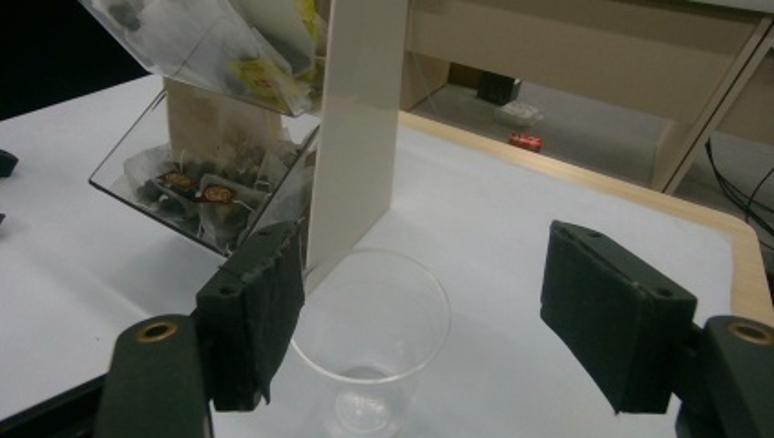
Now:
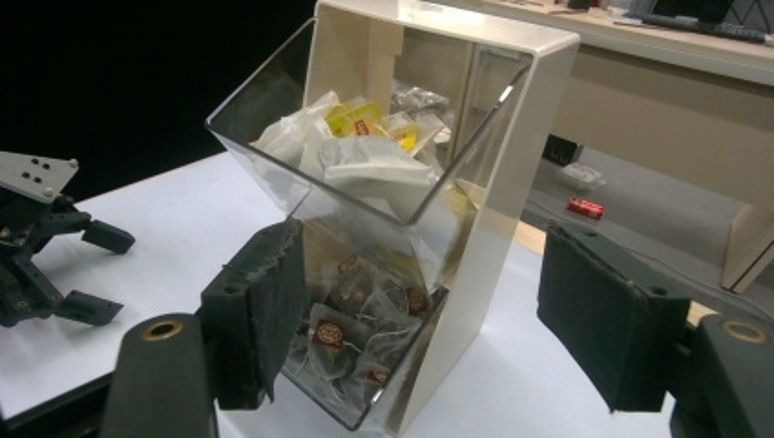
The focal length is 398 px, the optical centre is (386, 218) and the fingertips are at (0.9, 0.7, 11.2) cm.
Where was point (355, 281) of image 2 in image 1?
[251, 159]
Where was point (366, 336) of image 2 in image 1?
[261, 200]
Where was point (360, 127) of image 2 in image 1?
out of view
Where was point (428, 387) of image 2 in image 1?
[333, 256]
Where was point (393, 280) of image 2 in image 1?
[284, 145]
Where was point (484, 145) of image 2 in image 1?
out of view
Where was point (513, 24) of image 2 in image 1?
out of view
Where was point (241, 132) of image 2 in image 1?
out of view
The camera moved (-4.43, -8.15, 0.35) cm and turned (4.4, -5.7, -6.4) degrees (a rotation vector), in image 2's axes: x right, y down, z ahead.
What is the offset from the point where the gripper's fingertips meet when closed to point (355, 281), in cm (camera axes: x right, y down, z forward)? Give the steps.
Same point in image 1: (251, 159)
Lens distortion: small
With the camera's turn undone = (251, 159) rotated by (-4.4, 5.7, 6.4) degrees = (300, 179)
Disparity in y = 179 − 281 = -102 px
Pixels from centre = 179 − 218 = -39 px
Depth = (focal length × move down − pixels from centre × move ahead) ÷ disparity = (398 × (-8.15) − (-39) × 0.35) ÷ (-102) = (-3243.7 − (-13.65)) ÷ (-102) = -3230.05 ÷ (-102) = 31.7 cm
Right of the camera = (x − centre x) × depth ÷ focal length = (355 − 386) × 31.7 ÷ 398 = -2.5 cm
Down from the camera = (y − centre y) × depth ÷ focal length = (281 − 218) × 31.7 ÷ 398 = 5.0 cm
From the fingertips = (right, down, depth) − fingertips = (-2.5, 5.0, 31.7) − (0.9, 0.7, 11.2) = (-3.4, 4.3, 20.5) cm
Is that point where the fingertips would close? no
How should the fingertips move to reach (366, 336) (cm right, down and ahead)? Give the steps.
Same point in image 1: (261, 200)
Lens distortion: small
With the camera's turn undone = (261, 200) rotated by (-4.4, 5.7, 6.4) degrees = (304, 219)
Disparity in y = 219 − 336 = -117 px
Pixels from centre = 219 − 218 = 1 px
Depth = (focal length × move down − pixels from centre × move ahead) ÷ disparity = (398 × (-8.15) − 1 × 0.35) ÷ (-117) = (-3243.7 − 0.35) ÷ (-117) = -3244.05 ÷ (-117) = 27.7 cm
Right of the camera = (x − centre x) × depth ÷ focal length = (366 − 386) × 27.7 ÷ 398 = -1.4 cm
Down from the camera = (y − centre y) × depth ÷ focal length = (336 − 218) × 27.7 ÷ 398 = 8.2 cm
From the fingertips = (right, down, depth) − fingertips = (-1.4, 8.2, 27.7) − (0.9, 0.7, 11.2) = (-2.3, 7.5, 16.5) cm
Is that point where the fingertips would close? no
